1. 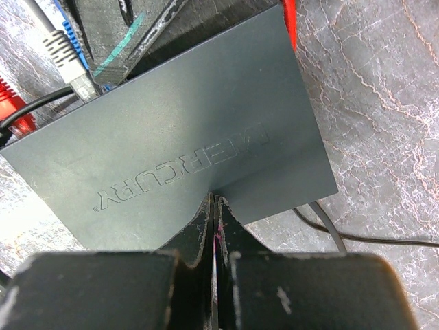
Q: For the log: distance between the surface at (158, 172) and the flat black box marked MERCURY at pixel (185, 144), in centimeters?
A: About 2.2 centimetres.
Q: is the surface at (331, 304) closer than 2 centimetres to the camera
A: No.
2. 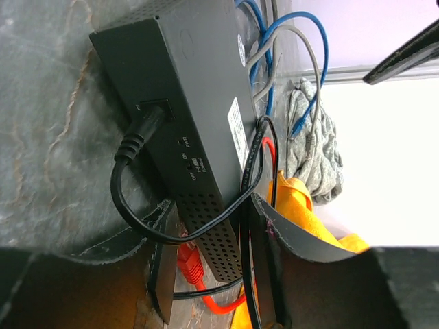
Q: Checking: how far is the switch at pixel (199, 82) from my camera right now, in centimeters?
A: About 10.7 centimetres.
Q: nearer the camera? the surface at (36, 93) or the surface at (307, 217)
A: The surface at (36, 93).
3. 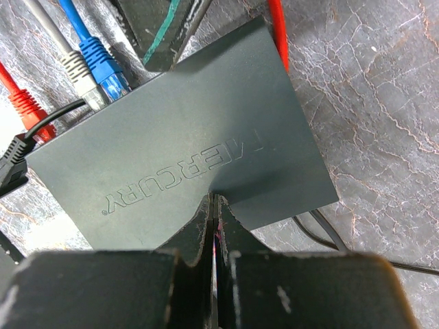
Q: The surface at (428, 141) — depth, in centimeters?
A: About 16.0 centimetres.
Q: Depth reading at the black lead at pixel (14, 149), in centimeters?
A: About 16.6 centimetres.
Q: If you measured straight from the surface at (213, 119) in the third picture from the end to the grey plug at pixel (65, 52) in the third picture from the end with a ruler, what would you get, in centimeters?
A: About 8.0 centimetres.
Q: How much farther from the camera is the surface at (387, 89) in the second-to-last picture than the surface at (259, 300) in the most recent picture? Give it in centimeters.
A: 59.8 centimetres.
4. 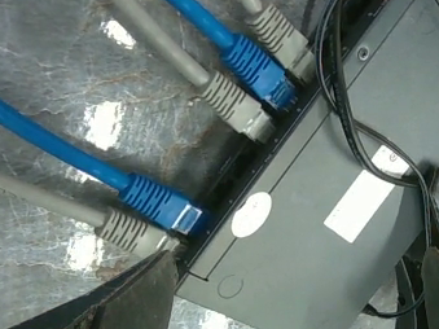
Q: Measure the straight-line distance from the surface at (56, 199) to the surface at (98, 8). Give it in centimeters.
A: About 6.6 centimetres.
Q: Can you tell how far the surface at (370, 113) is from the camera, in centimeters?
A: About 19.9 centimetres.
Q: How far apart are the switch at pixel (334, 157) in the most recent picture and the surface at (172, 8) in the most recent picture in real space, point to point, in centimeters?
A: About 8.2 centimetres.
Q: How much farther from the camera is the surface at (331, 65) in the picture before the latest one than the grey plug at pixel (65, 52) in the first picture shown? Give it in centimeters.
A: 2.1 centimetres.
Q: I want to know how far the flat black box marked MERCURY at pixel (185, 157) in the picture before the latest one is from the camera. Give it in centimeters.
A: About 14.5 centimetres.
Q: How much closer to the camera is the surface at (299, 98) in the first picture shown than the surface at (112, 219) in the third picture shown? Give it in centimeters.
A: 4.2 centimetres.
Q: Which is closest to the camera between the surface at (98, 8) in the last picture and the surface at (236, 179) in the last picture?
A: The surface at (98, 8) in the last picture.
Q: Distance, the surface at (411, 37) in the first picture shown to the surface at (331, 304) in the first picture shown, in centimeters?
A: About 17.4 centimetres.
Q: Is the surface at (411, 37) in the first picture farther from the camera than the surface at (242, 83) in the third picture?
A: Yes.
